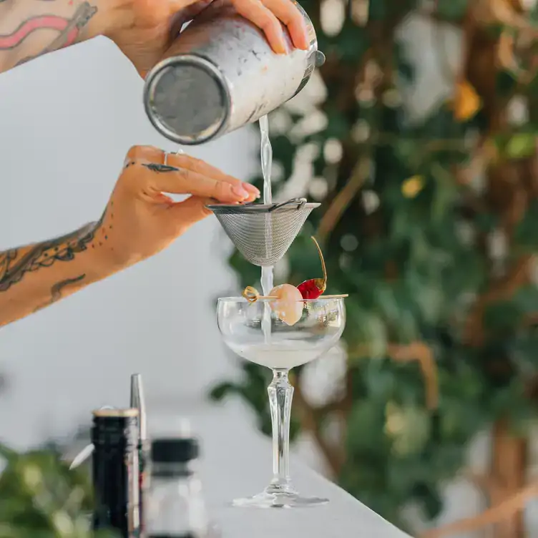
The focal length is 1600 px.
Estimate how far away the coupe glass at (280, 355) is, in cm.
119.6
